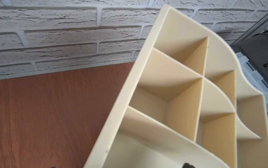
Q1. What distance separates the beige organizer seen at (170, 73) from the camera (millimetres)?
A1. 140 mm.

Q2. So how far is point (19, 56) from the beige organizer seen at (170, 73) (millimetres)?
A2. 368 mm.

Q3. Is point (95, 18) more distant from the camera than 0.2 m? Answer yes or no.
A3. Yes.

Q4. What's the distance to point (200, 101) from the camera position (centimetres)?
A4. 12.4 cm.

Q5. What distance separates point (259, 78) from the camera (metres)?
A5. 0.324 m.

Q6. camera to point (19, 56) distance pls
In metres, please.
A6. 0.306 m.

